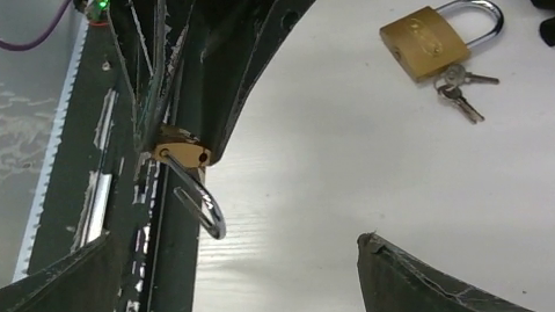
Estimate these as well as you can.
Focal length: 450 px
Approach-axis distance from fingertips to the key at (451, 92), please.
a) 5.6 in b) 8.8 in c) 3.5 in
b
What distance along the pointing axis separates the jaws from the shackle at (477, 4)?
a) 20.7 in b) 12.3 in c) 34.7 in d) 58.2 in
b
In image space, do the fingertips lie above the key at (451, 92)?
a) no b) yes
a
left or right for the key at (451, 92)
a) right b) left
a
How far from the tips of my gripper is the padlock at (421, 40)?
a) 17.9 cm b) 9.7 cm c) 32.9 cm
c
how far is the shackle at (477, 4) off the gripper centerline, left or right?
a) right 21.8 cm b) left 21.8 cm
a
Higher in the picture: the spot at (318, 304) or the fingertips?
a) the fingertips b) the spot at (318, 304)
a
